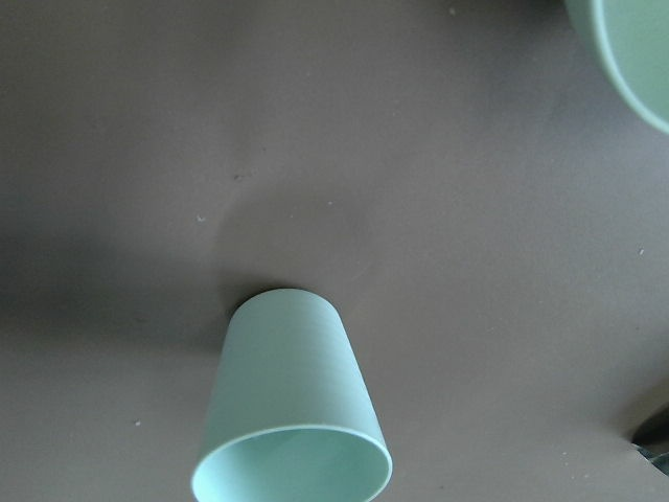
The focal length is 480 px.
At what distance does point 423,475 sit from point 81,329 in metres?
0.267

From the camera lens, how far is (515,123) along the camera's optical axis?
0.199 metres

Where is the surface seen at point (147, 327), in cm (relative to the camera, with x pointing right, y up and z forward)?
(-9.3, -3.9, 24.0)

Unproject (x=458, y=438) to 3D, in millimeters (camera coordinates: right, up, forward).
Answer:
(86, -133, 340)

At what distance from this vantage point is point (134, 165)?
189mm

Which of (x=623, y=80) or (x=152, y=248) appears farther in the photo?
(x=152, y=248)

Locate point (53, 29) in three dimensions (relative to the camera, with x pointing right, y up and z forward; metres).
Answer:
(-0.092, 0.072, 0.157)

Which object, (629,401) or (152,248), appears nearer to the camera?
(152,248)

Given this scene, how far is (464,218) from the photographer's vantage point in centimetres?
22.5

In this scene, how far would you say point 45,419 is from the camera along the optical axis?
272 millimetres

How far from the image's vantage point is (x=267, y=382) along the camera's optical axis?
7.08 inches

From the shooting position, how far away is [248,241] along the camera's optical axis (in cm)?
21.7

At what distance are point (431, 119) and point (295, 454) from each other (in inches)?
6.27

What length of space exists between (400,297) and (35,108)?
178mm

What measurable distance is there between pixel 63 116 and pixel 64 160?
1.8cm

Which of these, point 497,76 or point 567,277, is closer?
point 497,76

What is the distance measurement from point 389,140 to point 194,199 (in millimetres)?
84

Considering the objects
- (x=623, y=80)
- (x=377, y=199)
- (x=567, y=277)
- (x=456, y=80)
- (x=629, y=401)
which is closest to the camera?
(x=623, y=80)

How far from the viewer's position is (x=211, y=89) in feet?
0.575

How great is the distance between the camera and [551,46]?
18.2 cm

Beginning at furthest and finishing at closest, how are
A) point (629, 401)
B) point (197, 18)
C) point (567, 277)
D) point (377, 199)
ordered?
1. point (629, 401)
2. point (567, 277)
3. point (377, 199)
4. point (197, 18)

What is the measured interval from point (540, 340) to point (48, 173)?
0.874 feet

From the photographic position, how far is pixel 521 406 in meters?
0.326
